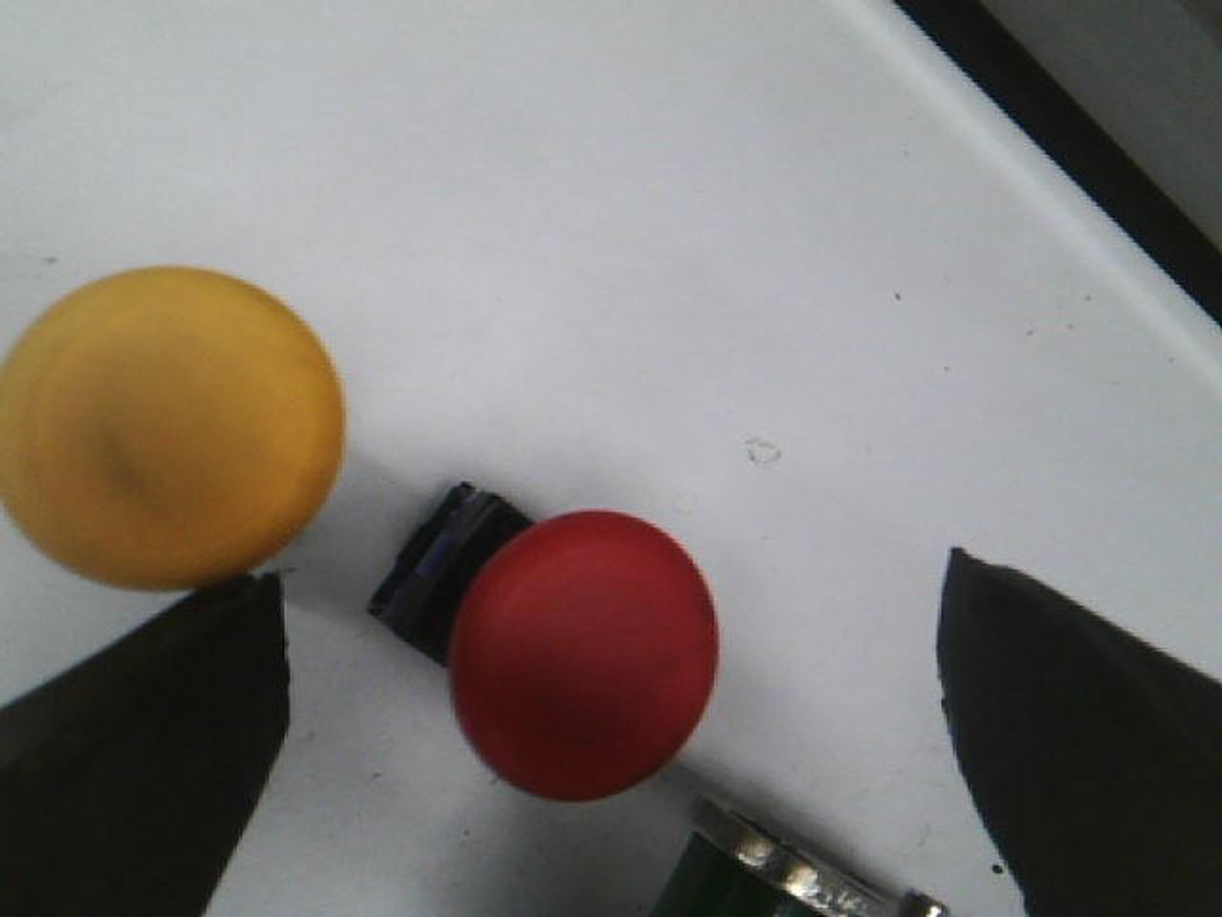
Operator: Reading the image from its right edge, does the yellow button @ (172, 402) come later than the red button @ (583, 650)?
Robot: Yes.
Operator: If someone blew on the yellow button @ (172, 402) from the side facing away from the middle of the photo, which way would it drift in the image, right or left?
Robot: Right.
